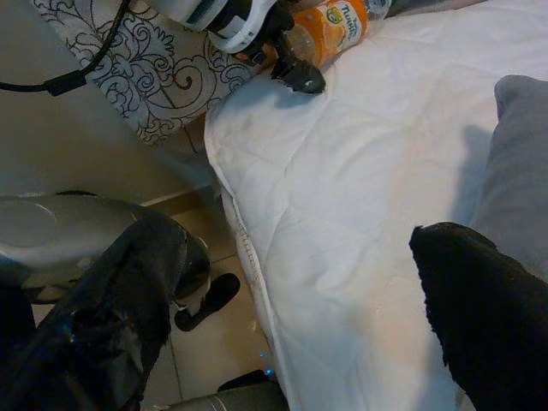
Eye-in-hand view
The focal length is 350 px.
### Is the surface at [255, 158] less than 200 mm from the camera?
nope

### Depth to the surface at [305, 139], please. No need to be exact.
324 mm or so.

### How far from the camera would you say the surface at [280, 63] is? No need to be exact.
About 301 mm.

### How far is the surface at [289, 301] from me, looking through this camera? No need to be exact.
284 mm from the camera.

### Under 300 mm from the camera, the surface at [530, 95]?
yep

### is the surface at [514, 393] more distant from the lens than the surface at [326, 316]
nope

